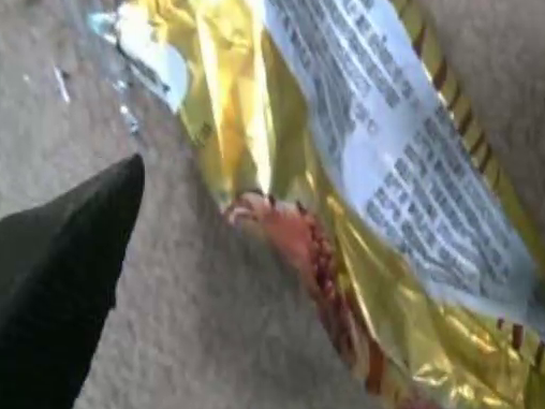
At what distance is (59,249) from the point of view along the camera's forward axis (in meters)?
0.093

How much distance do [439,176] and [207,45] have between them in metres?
0.057

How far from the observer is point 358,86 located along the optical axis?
120 mm

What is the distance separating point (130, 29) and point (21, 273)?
43 mm

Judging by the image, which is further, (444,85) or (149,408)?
(149,408)

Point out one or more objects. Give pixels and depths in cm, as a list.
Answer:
- gold wrapper (325, 103): 11.4 cm

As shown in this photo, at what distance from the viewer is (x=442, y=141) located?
0.117 m

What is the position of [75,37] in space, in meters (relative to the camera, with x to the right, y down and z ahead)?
(-0.050, -0.033, 0.138)

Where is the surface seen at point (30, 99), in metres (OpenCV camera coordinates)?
(-0.062, -0.021, 0.141)

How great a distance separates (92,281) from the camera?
0.104 m

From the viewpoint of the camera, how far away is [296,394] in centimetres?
13.8

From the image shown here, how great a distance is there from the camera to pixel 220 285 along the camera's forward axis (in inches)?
5.41

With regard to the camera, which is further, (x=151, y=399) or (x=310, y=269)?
(x=151, y=399)

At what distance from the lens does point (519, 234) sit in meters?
0.116

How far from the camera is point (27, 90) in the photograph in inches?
5.53

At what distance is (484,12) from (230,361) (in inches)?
3.66

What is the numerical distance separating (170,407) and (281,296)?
0.117ft
